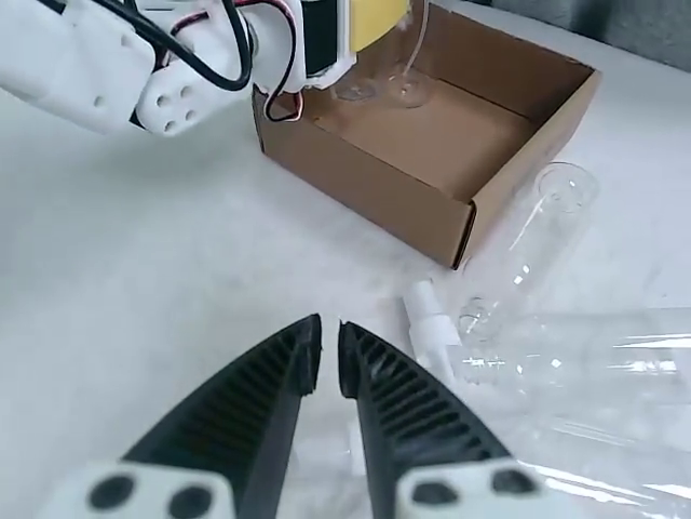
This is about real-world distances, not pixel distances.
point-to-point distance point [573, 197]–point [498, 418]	6.2 inches
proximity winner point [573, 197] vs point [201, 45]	point [201, 45]
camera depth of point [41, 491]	7.9 inches
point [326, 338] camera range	9.7 inches
